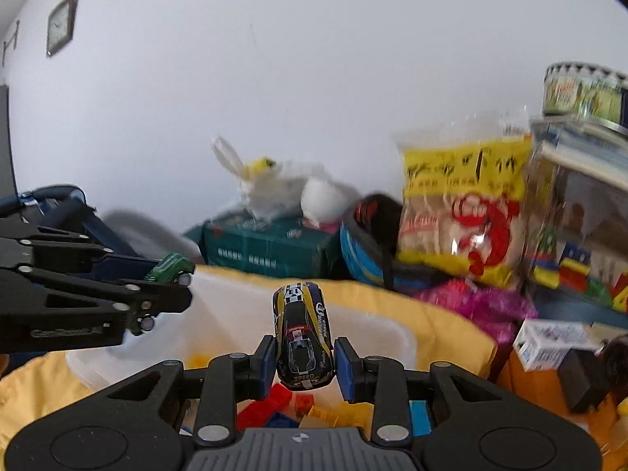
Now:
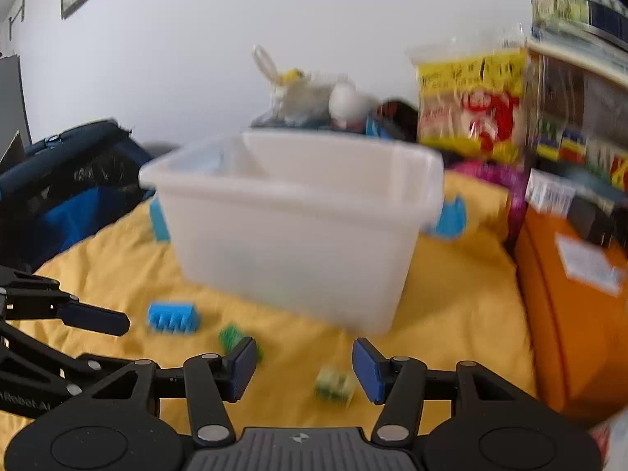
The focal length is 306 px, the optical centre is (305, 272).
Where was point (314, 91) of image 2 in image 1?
[285, 184]
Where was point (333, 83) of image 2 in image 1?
[306, 176]
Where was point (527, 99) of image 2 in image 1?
[528, 202]
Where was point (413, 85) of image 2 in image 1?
[397, 176]
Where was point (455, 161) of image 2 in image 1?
[438, 284]
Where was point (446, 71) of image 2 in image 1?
[436, 164]
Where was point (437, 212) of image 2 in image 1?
out of view
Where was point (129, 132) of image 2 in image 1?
[93, 210]
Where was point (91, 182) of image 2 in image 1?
hidden
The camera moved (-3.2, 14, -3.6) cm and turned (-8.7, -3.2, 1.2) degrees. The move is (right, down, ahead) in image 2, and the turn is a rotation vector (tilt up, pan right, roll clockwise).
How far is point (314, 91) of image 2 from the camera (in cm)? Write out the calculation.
Match in image 1: (285, 184)
Lens distortion: too large to triangulate
Depth by eye ≈ 59.5 cm
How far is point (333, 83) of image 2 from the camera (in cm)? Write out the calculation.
Match in image 1: (306, 176)
Lens distortion: too large to triangulate
Depth by eye ≈ 57.8 cm
